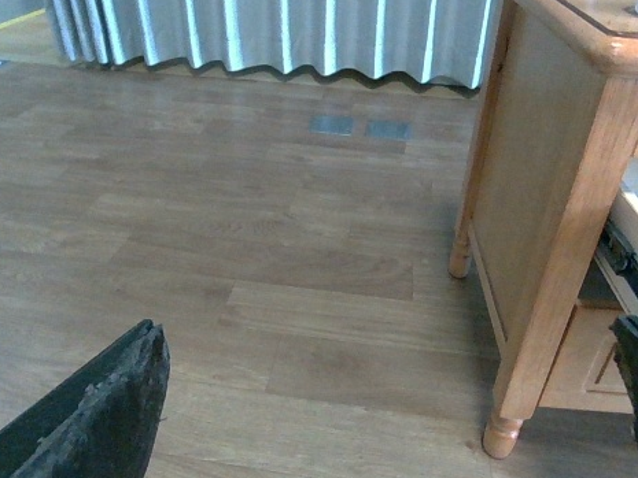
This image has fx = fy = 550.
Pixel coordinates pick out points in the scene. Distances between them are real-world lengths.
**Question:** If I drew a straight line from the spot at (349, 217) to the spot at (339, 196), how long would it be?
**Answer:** About 0.3 ft apart.

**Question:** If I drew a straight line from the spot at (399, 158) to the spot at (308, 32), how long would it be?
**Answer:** About 2.3 ft apart.

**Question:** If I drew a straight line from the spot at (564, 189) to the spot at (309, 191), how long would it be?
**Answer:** About 2.8 ft apart.

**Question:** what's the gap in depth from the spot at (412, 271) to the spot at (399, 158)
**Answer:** About 1.3 ft.

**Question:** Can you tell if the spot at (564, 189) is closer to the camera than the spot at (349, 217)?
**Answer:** yep

